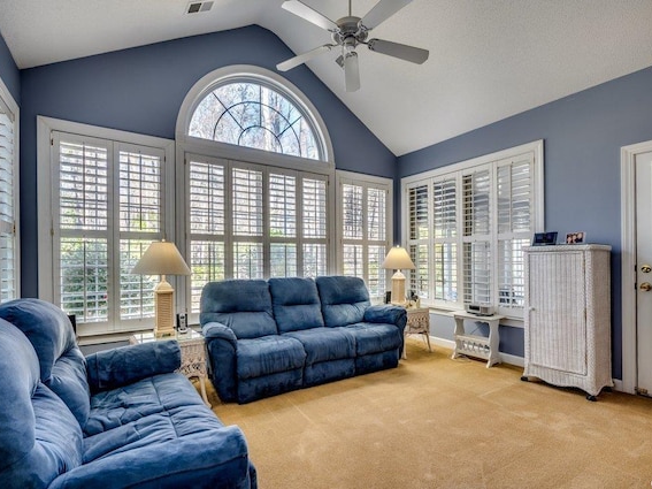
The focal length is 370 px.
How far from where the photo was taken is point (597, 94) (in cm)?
352

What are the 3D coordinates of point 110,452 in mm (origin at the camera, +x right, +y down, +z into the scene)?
(-881, 853, 1509)

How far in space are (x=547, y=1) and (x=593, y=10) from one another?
352mm

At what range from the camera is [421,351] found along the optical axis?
478 centimetres

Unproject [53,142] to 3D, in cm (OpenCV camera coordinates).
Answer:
(-242, -91, 327)

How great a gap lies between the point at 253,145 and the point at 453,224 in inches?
110

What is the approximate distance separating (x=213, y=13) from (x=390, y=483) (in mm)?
4240

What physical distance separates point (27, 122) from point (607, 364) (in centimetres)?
558

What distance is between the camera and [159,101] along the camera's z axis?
3.81m

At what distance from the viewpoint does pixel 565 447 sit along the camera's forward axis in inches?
93.5

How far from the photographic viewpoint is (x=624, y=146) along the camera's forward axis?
332 centimetres

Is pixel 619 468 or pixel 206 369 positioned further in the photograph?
pixel 206 369

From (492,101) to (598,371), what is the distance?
2.92 metres

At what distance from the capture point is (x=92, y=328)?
3421 millimetres

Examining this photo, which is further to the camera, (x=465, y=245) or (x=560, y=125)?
(x=465, y=245)

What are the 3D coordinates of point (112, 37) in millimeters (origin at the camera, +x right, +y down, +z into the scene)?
(-1905, -1845, 3279)

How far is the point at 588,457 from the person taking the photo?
226 cm

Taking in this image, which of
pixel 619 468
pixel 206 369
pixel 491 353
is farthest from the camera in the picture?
pixel 491 353

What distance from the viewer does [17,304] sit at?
5.70 feet

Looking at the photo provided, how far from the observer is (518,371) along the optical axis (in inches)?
156

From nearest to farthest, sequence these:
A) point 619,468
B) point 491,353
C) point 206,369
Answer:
1. point 619,468
2. point 206,369
3. point 491,353

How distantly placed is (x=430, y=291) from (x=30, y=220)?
4589 mm

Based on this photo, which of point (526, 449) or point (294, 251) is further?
point (294, 251)
